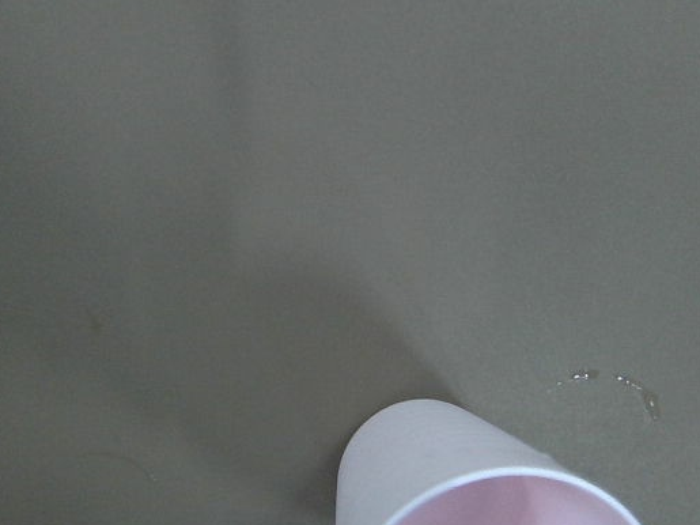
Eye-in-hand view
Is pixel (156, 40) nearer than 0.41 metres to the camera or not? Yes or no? Yes
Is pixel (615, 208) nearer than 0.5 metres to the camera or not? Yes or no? Yes
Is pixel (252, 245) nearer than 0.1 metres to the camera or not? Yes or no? No
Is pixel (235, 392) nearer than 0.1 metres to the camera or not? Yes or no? No
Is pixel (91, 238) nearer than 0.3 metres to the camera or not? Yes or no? Yes
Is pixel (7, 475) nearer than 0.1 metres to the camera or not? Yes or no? No
